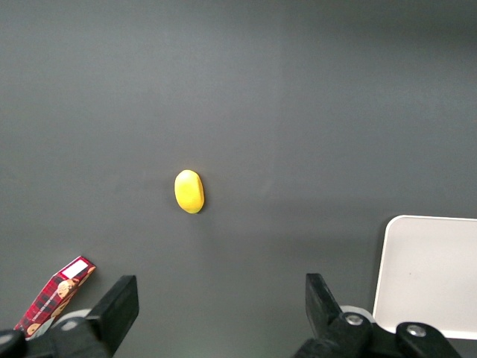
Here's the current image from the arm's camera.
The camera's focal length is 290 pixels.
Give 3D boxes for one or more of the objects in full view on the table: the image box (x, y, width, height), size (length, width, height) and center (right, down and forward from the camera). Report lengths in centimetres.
- yellow oval object: [174, 169, 30, 45], [8.2, 5.0, 3.3], [-9.3, 2.4, 55.7] cm

